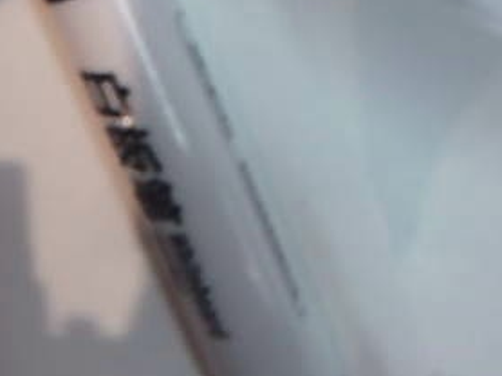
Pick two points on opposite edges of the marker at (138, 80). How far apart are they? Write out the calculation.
Real span ≈ 1.4 cm
Endpoints: (90, 101), (197, 56)
Apparent span = sqrt((197 - 90)^2 + (101 - 56)^2) = 116 px
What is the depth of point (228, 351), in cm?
10.7
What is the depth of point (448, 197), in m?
0.113
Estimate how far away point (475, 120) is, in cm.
10.9
